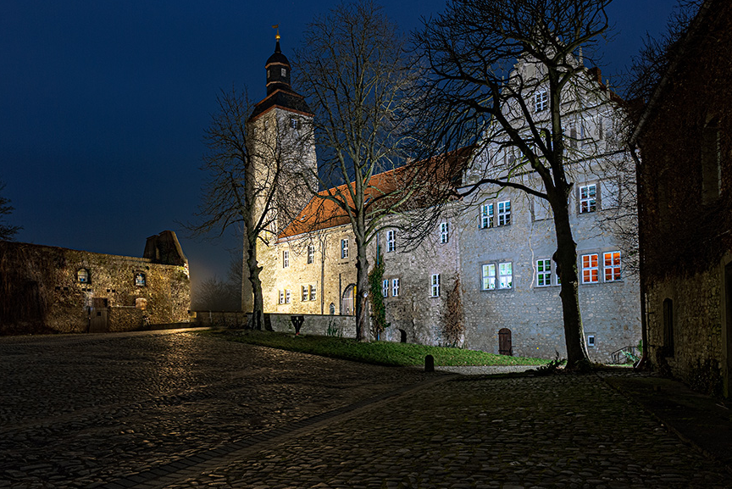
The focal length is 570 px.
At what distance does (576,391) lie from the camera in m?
9.57

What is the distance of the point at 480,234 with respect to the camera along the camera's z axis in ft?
91.8

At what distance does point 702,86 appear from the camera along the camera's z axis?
9635 millimetres

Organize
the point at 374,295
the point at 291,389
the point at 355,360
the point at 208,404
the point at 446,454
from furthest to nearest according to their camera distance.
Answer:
the point at 374,295, the point at 355,360, the point at 291,389, the point at 208,404, the point at 446,454

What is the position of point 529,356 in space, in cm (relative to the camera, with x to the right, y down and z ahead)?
(732, 502, 2523)

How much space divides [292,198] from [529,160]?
14.9 m

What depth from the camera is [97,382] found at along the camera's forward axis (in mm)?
11491

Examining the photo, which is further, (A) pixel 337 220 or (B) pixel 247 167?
(A) pixel 337 220

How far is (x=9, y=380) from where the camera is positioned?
37.5 ft

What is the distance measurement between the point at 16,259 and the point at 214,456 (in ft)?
86.8

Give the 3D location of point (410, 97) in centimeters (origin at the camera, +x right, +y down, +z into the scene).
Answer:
(130, -427, 1667)

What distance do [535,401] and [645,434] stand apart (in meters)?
2.57

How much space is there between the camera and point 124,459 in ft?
20.3

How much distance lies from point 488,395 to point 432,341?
20468 millimetres

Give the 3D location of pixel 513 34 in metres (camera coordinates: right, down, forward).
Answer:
(3.57, -5.06, 13.77)

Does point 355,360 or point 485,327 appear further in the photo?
point 485,327

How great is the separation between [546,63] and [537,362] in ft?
43.4

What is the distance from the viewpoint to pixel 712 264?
30.8 ft

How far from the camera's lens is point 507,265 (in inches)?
1043

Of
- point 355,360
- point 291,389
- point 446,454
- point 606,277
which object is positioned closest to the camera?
point 446,454

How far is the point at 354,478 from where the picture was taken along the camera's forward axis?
16.3 feet

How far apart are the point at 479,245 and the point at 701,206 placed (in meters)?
18.3

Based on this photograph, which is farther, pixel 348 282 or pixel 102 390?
pixel 348 282
